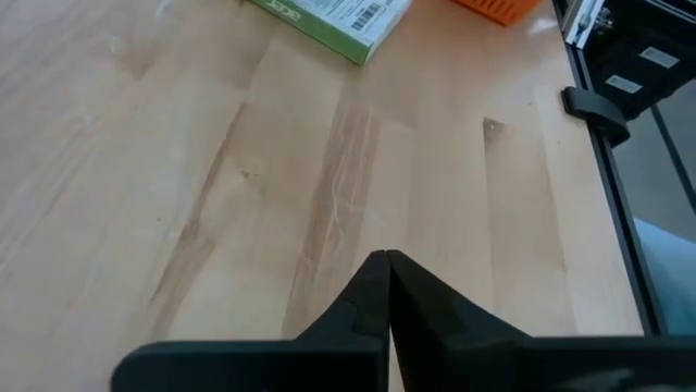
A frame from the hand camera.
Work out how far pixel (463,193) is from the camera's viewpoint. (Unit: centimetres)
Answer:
It's roughly 19.2 cm from the lens.
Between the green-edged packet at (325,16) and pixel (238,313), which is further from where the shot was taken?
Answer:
The green-edged packet at (325,16).
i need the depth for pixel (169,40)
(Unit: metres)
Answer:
Around 0.183 m.
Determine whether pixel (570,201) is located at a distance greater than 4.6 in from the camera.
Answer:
yes
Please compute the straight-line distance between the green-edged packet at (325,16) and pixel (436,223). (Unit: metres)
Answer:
They're about 0.139 m apart.
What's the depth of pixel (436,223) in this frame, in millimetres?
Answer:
About 177 mm from the camera.
